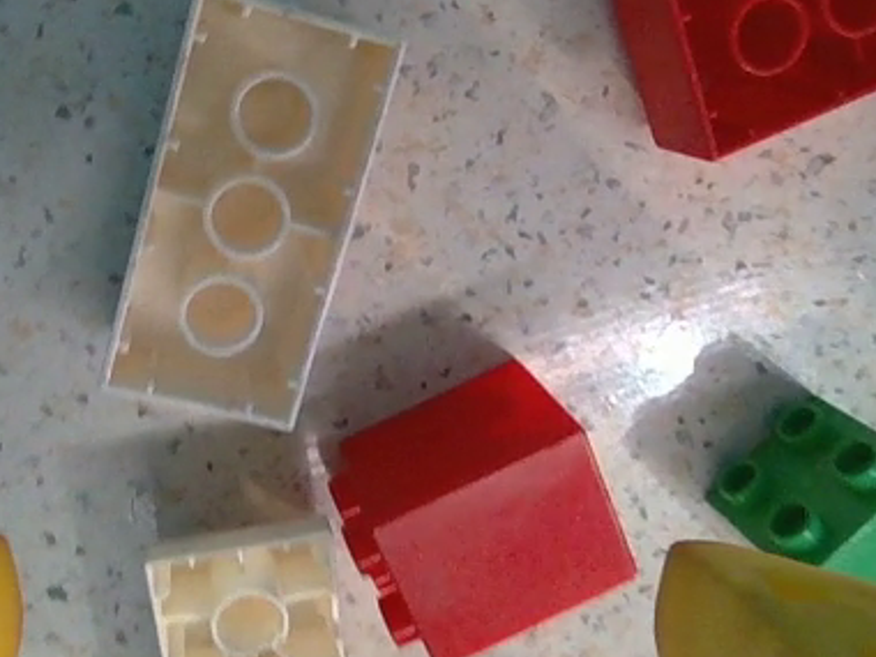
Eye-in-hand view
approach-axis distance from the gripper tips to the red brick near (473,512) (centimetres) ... 4
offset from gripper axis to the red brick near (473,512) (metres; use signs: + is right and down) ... 0.02, 0.03
